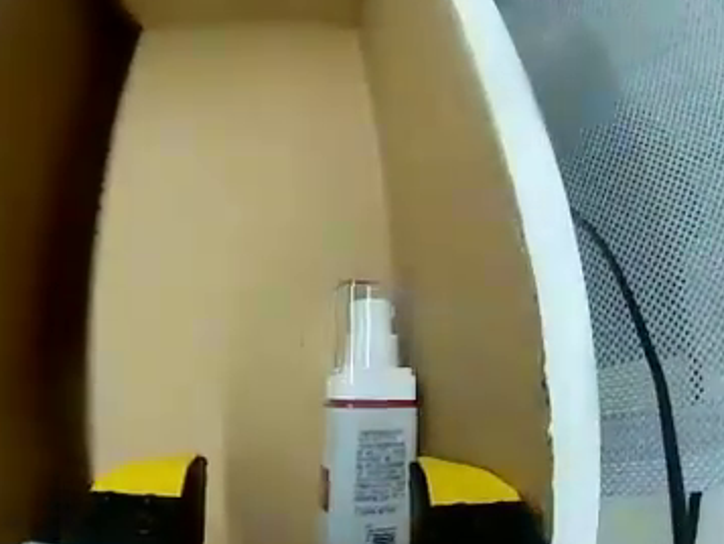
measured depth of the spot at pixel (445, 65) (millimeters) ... 116
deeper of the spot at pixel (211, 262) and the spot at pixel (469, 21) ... spot at pixel (211, 262)
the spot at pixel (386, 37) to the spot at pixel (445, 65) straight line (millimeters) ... 66
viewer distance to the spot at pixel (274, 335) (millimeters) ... 158
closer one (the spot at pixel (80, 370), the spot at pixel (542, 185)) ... spot at pixel (542, 185)
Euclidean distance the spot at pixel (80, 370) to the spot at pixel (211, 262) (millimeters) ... 69
